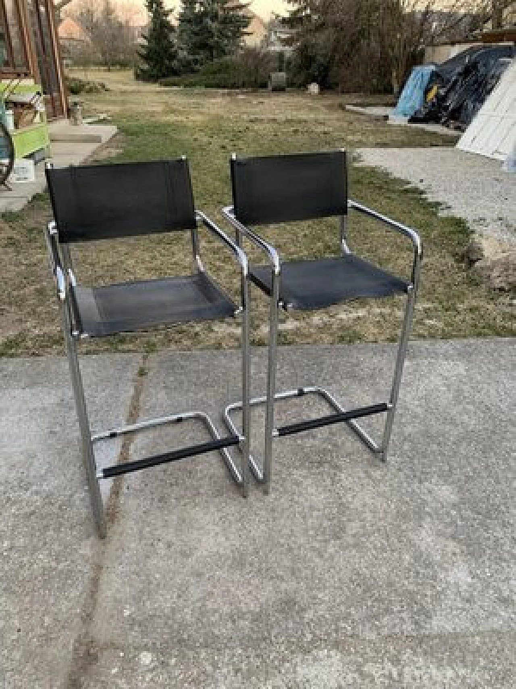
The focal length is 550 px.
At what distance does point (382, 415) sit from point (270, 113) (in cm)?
1095

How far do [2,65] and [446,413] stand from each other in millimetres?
7112

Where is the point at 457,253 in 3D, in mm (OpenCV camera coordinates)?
(1319, -600, 3664)

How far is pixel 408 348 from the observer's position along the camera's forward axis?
2422 millimetres

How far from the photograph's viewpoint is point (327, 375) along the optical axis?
2.21 metres

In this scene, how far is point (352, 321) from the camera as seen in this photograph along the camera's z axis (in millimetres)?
2693

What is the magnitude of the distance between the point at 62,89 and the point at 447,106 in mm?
6552

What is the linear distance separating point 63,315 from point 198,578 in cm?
71

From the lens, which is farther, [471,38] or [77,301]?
[471,38]

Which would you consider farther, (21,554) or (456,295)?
(456,295)

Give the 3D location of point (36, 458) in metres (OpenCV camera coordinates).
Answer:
(-0.69, 0.36, 1.74)

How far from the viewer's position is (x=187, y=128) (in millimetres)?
9125

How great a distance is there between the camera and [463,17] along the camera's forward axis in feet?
46.7

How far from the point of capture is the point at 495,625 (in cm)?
125

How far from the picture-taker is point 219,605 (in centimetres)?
129

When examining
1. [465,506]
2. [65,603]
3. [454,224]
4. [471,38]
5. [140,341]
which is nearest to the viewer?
[65,603]

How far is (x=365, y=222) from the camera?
4.30m

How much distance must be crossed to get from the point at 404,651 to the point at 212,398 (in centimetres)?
109

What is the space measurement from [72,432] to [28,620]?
701 millimetres

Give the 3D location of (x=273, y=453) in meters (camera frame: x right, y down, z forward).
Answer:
(0.05, 0.36, 1.80)

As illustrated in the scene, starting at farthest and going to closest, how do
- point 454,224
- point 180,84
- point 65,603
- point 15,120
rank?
1. point 180,84
2. point 15,120
3. point 454,224
4. point 65,603

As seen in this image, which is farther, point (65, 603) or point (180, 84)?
point (180, 84)

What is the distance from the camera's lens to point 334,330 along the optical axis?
2.61 metres
